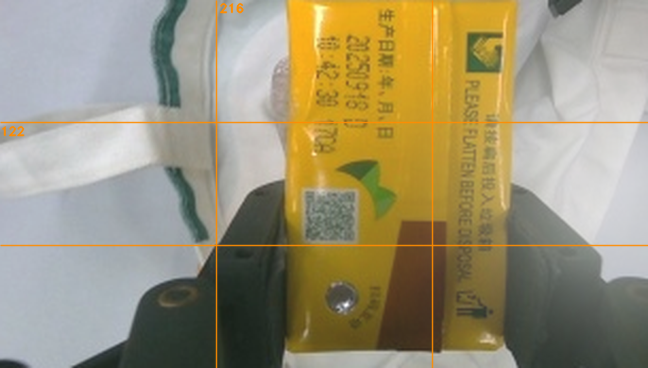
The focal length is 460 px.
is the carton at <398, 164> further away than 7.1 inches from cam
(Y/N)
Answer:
N.
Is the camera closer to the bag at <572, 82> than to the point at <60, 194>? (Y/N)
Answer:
Y.
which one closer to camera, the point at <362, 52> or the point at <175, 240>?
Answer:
point at <362, 52>
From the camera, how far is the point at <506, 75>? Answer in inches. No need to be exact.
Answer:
3
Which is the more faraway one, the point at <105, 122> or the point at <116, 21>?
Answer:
point at <116, 21>
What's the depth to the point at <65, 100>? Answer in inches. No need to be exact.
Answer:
11
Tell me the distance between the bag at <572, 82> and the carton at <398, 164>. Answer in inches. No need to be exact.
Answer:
8
